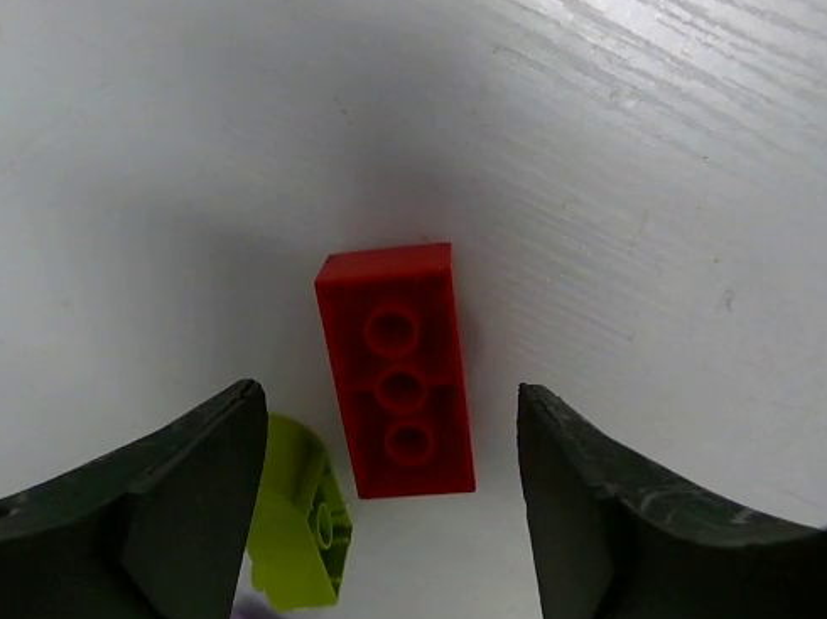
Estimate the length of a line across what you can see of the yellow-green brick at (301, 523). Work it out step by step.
True size ~ 4.9 cm
Edges: (286, 609), (317, 436)
Size in pixels = sqrt((317 - 286)**2 + (609 - 436)**2) = 176 px
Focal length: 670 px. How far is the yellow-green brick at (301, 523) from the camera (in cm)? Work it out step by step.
Distance = focal length * true size / size in pixels = 670 * 4.9 / 176 = 18.7 cm
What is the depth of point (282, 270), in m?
0.176
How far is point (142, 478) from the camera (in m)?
0.089
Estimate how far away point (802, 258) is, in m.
0.165
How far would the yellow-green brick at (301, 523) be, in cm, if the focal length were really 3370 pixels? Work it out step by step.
Distance = focal length * true size / size in pixels = 3370 * 4.9 / 176 = 93.8 cm
